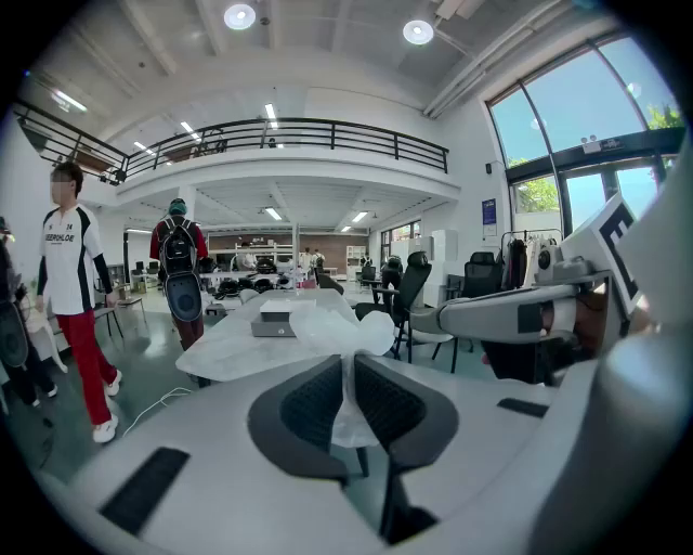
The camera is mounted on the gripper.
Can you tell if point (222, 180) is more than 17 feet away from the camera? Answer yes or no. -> no
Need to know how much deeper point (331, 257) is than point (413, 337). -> 14.1 feet
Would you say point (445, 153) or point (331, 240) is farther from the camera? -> point (331, 240)
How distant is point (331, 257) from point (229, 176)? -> 12.4 feet
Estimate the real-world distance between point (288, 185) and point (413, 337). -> 12.0 feet
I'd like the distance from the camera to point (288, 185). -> 10.5 feet
